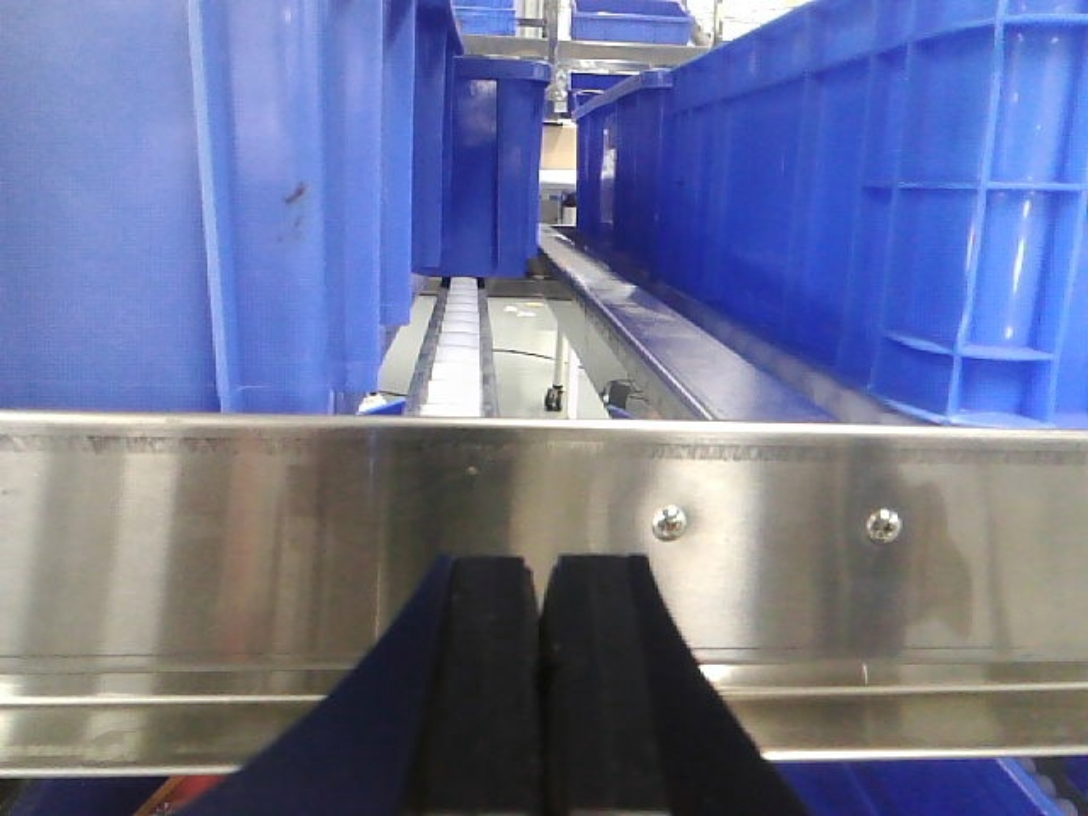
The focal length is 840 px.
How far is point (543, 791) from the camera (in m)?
0.072
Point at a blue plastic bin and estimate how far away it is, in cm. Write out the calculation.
Position in the image: (493, 204)
Endpoints: (487, 275), (503, 60)
Size in pixels = sqrt((503 - 487)^2 + (275 - 60)^2) = 216 px
True size: about 18.3 cm
Depth = focal length * true size / size in pixels = 840 * 18.3 / 216 = 71.2 cm
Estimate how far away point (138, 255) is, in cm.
22.4
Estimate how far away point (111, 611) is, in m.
0.214
